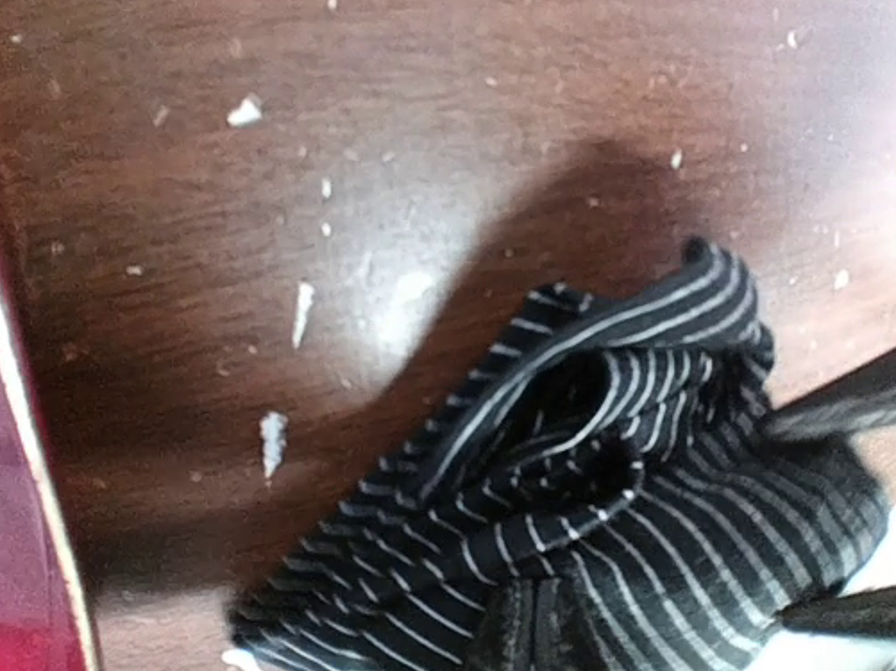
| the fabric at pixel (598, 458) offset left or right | right by 1.2 centimetres |
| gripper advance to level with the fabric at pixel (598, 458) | 1.9 centimetres |
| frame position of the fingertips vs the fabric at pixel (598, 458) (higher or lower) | lower |
